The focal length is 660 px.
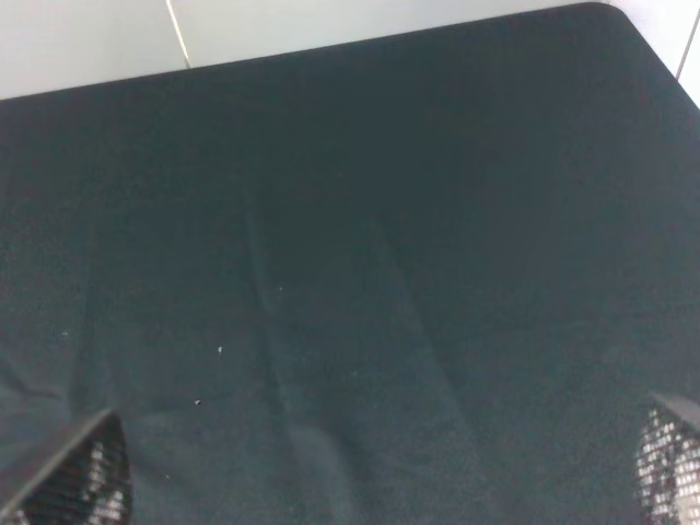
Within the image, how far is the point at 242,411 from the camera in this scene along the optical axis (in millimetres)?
398

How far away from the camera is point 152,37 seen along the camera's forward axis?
60.3 cm

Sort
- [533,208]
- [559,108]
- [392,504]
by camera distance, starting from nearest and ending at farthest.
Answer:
[392,504] → [533,208] → [559,108]

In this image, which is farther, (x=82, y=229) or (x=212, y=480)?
(x=82, y=229)

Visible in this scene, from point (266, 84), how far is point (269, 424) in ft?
1.102

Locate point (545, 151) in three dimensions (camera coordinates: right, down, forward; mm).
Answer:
(149, -86, 517)

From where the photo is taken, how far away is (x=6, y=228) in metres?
0.516

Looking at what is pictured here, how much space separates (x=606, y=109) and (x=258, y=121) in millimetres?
286

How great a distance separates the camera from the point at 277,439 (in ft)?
1.265

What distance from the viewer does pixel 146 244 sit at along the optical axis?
1.618 feet

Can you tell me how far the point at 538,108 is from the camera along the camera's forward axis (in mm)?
548

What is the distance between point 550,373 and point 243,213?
0.818ft

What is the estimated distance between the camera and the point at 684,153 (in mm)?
501

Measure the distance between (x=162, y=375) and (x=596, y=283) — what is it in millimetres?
284

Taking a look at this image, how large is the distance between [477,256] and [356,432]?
0.498 ft

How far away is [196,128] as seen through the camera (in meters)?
0.576

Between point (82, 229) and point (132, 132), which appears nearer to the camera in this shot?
point (82, 229)

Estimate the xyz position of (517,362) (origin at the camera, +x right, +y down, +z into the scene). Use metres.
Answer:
(0.100, 0.060, 0.405)

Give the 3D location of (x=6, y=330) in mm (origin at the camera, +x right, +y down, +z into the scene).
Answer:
(-232, 45, 452)

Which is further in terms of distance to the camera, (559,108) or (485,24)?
(485,24)

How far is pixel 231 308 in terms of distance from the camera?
44.8 cm

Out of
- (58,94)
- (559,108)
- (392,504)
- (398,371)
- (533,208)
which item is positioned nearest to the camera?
(392,504)

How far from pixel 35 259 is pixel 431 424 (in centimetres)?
31.2
